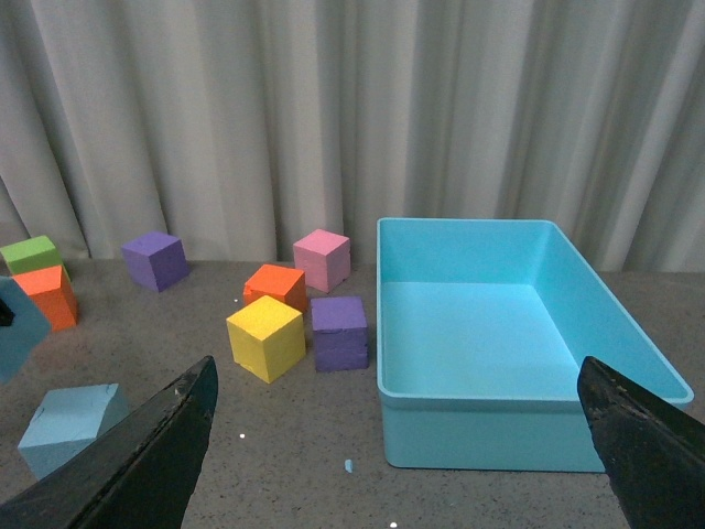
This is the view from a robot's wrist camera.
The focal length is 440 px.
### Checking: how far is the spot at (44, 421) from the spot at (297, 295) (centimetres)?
roughly 28.1 centimetres

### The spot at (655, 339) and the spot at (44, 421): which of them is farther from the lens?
the spot at (655, 339)

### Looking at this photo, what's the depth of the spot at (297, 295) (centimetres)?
roughly 54.7 centimetres

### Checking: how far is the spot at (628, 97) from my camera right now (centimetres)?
roughly 61.2 centimetres

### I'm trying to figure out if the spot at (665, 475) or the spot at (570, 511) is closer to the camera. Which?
the spot at (665, 475)

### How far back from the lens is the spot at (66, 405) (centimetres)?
roughly 37.3 centimetres

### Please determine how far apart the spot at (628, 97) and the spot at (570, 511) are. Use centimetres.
roughly 55.3 centimetres

